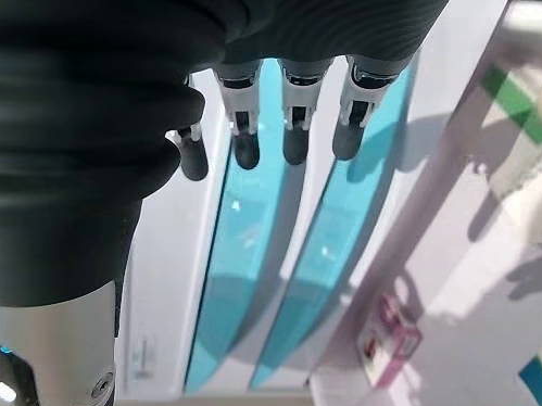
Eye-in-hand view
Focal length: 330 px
### Give the depth of the spot at (517,245) relative to the camera.
approx. 0.286 m

### What's the 3D distance the spot at (319,126) to the spot at (517,245)?
approx. 0.211 m

### how far behind the spot at (458,97), depth-wise, is the spot at (128,305)?
approx. 0.117 m

### Less than 0.1 m between the lens and the spot at (275,81)?
no

### Say the depth of the spot at (319,126).
approx. 0.220 m

